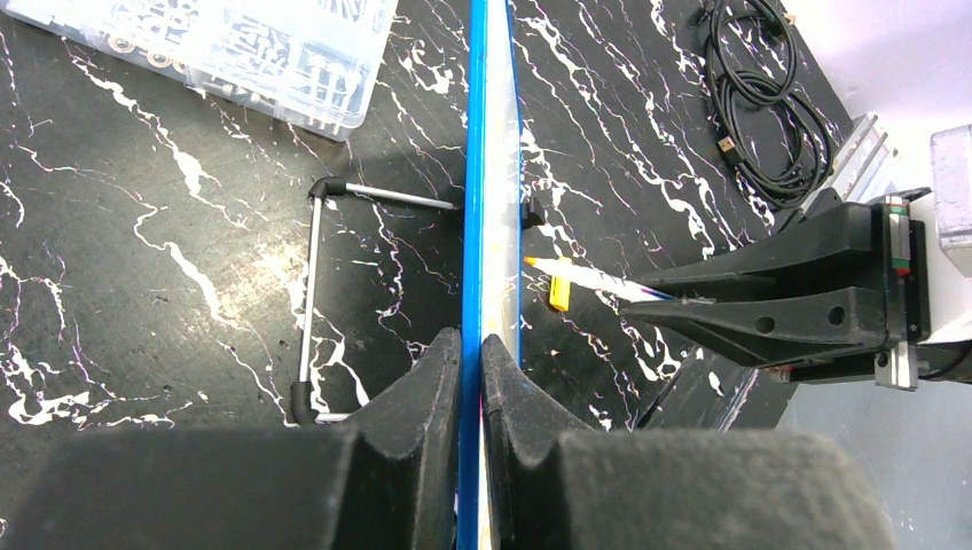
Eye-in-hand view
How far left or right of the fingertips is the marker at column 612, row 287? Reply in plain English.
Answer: Around 77 mm to the right.
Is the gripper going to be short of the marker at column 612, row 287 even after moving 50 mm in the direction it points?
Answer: yes
